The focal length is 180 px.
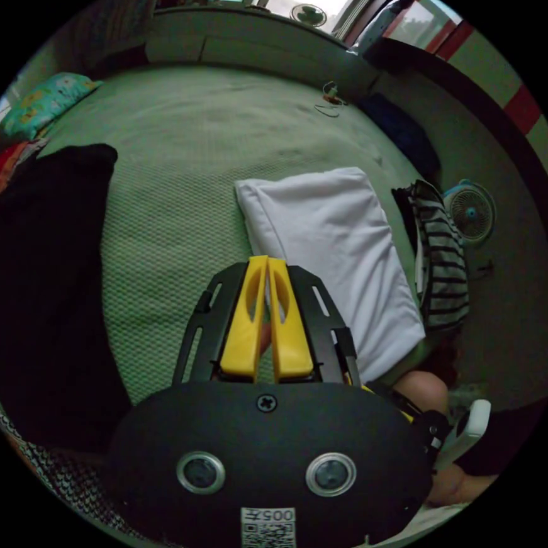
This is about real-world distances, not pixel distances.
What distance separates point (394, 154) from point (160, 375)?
1.357 m

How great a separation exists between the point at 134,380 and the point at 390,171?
101.2 cm

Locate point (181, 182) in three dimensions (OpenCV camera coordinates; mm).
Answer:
(-161, -158, 259)

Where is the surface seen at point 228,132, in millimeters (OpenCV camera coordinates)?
(-112, -347, 342)

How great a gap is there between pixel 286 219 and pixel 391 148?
115.9 cm

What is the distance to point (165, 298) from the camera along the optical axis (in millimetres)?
211

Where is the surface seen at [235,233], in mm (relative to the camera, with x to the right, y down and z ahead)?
(-61, -64, 274)

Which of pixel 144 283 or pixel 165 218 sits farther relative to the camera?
pixel 165 218

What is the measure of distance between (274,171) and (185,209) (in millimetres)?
207

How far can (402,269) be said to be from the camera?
1.266 feet

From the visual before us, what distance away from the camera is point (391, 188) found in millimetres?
517

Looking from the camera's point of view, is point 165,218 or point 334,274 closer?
point 165,218

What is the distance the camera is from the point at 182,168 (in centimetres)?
26.7

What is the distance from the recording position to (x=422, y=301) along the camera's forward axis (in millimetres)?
362

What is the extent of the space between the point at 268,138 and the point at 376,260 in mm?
395

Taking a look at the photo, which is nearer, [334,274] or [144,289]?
[144,289]

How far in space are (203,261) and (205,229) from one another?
53 mm

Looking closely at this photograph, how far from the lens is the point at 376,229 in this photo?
0.337 meters

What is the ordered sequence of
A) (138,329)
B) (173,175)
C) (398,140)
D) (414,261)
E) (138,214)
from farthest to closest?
1. (398,140)
2. (414,261)
3. (173,175)
4. (138,214)
5. (138,329)

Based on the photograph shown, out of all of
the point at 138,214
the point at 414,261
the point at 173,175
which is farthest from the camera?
the point at 414,261

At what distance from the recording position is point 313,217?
0.294 m

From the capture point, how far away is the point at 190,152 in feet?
0.933

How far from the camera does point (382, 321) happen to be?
0.975 feet
